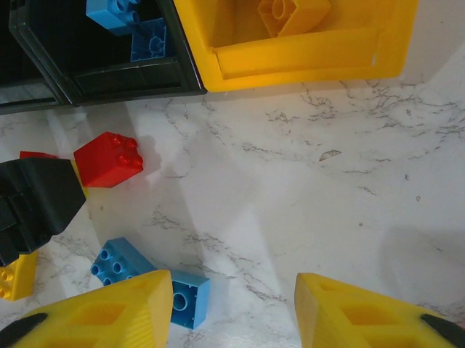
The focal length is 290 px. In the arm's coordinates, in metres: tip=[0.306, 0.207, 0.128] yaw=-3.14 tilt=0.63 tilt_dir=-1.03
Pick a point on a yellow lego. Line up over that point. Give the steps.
Yellow lego: at (294, 14)
Where the gripper would land: (292, 244)
Offset right in the image ≈ 0.009 m
Offset up in the image ≈ 0.147 m
Image right, in the arm's axes = (cos(yaw), sin(yaw)) = (cos(-3.14), sin(-3.14)) = (-1.000, -0.002)
Image up, in the arm's axes = (-sin(yaw), cos(yaw)) = (0.002, -1.000)
Move = offset right · image right + offset up · image up = 0.009 · (-1.000, -0.002) + 0.147 · (0.002, -1.000) = (-0.009, -0.147) m
Target = tip + move = (0.306, 0.207) + (-0.009, -0.147) = (0.297, 0.060) m
Length of the move = √((-0.009)² + (-0.147)²) = 0.147 m
Lined up before moving (within 0.02 m)? 0.147 ≥ 0.02, so no
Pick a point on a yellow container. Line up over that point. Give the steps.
Yellow container: at (305, 58)
Where the gripper would land: (292, 244)
Offset right in the image ≈ 0.016 m
Offset up in the image ≈ 0.113 m
Image right, in the arm's axes = (cos(yaw), sin(yaw)) = (cos(-3.14), sin(-3.14)) = (-1.000, -0.002)
Image up, in the arm's axes = (-sin(yaw), cos(yaw)) = (0.002, -1.000)
Move = offset right · image right + offset up · image up = 0.016 · (-1.000, -0.002) + 0.113 · (0.002, -1.000) = (-0.016, -0.113) m
Target = tip + move = (0.306, 0.207) + (-0.016, -0.113) = (0.290, 0.094) m
Length of the move = √((-0.016)² + (-0.113)²) = 0.114 m
Lined up before moving (within 0.02 m)? 0.114 ≥ 0.02, so no
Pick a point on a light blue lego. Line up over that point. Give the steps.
Light blue lego: at (187, 299)
Where the gripper would land: (292, 244)
Offset right in the image ≈ -0.071 m
Offset up in the image ≈ -0.041 m
Image right, in the arm's axes = (cos(yaw), sin(yaw)) = (cos(-3.14), sin(-3.14)) = (-1.000, -0.002)
Image up, in the arm's axes = (-sin(yaw), cos(yaw)) = (0.002, -1.000)
Move = offset right · image right + offset up · image up = -0.071 · (-1.000, -0.002) + (-0.041) · (0.002, -1.000) = (0.071, 0.041) m
Target = tip + move = (0.306, 0.207) + (0.071, 0.041) = (0.377, 0.248) m
Length of the move = √(0.071² + 0.041²) = 0.082 m
Lined up before moving (within 0.02 m)? 0.082 ≥ 0.02, so no
